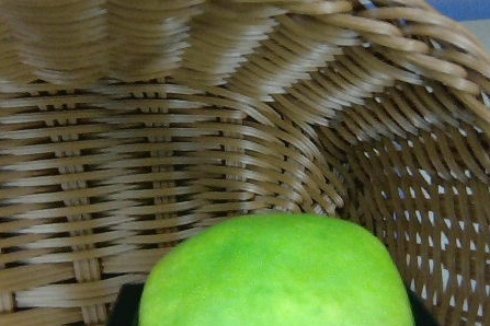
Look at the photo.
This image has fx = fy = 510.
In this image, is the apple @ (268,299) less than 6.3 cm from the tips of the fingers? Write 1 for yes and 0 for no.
1

